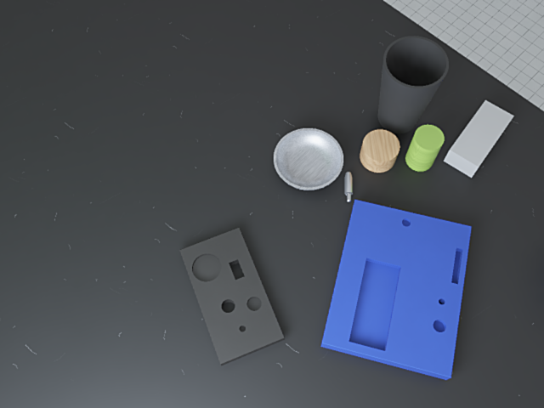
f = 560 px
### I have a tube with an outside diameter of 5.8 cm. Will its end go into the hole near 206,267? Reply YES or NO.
NO.

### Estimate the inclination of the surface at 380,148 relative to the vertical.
90°.

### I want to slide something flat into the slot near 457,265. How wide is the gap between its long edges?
0.7 cm.

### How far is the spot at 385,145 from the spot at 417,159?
4.2 cm.

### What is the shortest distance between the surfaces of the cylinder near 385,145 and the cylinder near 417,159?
1.3 cm.

